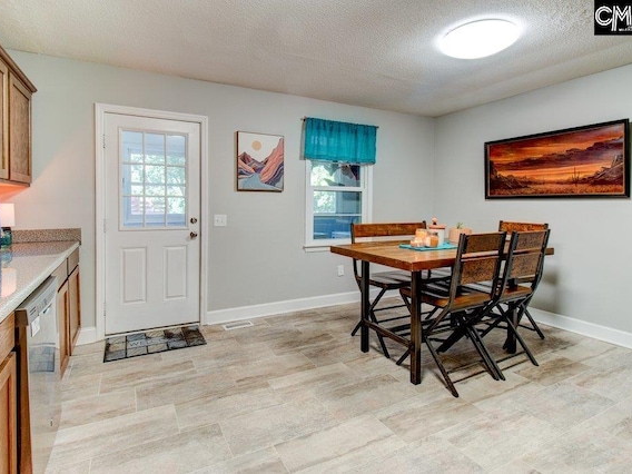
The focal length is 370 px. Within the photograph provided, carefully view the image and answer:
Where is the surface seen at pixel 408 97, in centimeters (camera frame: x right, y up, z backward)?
(100, 151, -404)

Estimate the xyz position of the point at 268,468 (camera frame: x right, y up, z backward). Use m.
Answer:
(-0.21, -1.04, -1.66)

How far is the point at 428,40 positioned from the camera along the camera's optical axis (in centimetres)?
266

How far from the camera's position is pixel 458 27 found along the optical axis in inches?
96.4

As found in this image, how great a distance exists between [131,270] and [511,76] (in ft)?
12.6

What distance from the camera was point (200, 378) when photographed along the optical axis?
2.49m

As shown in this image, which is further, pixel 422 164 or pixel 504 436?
pixel 422 164

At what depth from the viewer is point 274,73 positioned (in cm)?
328

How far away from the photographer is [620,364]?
282cm

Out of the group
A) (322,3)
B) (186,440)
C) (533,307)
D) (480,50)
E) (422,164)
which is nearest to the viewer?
(186,440)

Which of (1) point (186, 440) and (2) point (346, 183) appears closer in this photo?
(1) point (186, 440)

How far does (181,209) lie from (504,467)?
3.04m

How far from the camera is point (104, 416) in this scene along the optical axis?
6.62 ft

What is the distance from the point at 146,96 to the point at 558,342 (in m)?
4.18

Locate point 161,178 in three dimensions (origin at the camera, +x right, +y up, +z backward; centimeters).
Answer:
(-141, 53, -333)

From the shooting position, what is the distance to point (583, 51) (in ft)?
9.47

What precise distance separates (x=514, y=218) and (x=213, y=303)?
10.8 ft

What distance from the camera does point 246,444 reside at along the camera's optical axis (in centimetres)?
183

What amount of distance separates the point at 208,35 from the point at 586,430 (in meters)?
3.29

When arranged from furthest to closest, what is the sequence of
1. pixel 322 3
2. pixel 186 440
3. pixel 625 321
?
pixel 625 321
pixel 322 3
pixel 186 440

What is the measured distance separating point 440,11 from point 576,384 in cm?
255

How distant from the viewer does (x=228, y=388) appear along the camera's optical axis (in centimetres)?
236
